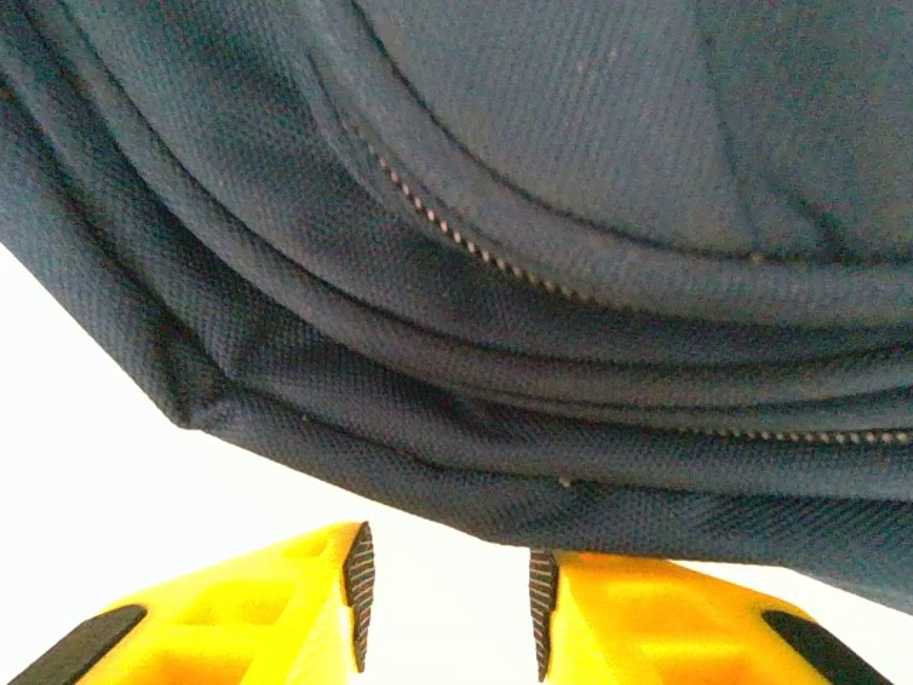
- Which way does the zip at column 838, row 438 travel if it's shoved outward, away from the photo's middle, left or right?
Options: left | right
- right
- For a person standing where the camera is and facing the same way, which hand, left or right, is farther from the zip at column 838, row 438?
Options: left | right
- left
